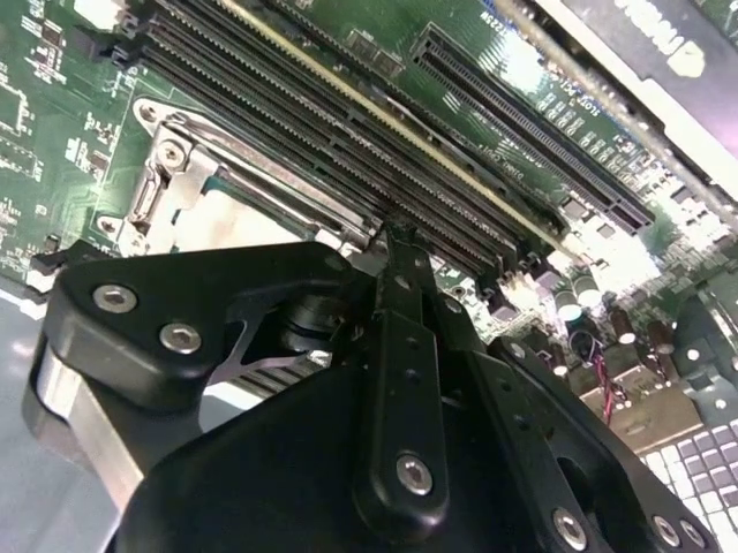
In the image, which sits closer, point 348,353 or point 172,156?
point 348,353

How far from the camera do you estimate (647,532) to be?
0.245 ft

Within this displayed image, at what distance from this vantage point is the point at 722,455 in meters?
0.150

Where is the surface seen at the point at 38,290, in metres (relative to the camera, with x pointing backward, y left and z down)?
(-0.184, 0.134, 0.007)

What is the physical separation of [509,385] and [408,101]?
8.6 centimetres

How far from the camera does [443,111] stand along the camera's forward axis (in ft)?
0.444

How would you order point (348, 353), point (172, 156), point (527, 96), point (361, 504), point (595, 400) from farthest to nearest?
point (595, 400)
point (172, 156)
point (527, 96)
point (348, 353)
point (361, 504)

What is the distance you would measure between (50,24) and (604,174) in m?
0.170

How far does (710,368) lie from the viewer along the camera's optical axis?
15.9cm

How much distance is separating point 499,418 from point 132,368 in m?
0.061

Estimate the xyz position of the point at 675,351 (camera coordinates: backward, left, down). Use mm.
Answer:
(-173, -118, 30)

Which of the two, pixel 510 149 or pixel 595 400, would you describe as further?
pixel 595 400

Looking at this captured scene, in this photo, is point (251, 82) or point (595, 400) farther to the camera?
point (595, 400)

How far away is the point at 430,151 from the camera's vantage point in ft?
0.463

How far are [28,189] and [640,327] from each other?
0.242m

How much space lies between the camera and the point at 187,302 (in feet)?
0.257

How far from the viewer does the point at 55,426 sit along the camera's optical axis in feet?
0.251

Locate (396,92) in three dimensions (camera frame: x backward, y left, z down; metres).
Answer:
(-0.133, -0.009, -0.053)

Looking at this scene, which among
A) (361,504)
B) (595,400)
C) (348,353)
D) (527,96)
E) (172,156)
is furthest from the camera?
(595,400)

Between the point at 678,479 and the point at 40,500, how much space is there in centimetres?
23.0

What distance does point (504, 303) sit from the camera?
157mm

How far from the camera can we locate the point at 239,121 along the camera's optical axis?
0.143 metres
